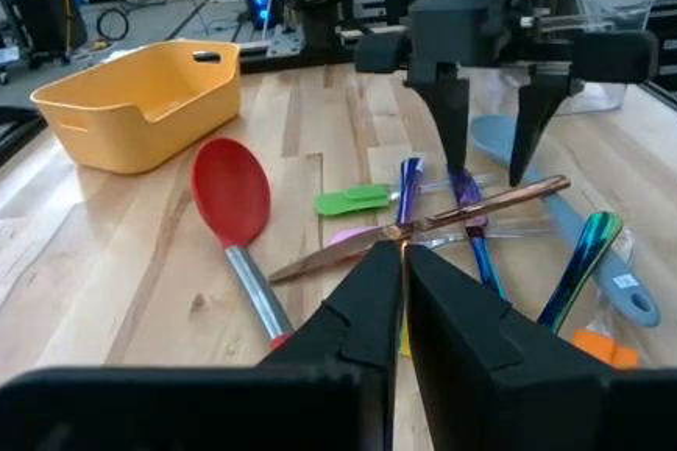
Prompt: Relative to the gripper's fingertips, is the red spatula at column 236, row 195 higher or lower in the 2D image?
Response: Higher

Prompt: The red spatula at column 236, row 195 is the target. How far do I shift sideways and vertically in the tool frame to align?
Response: Left 9.8 centimetres and down 8.7 centimetres

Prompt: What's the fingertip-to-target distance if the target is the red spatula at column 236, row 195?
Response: Roughly 28.1 centimetres

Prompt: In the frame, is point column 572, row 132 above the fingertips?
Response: Yes

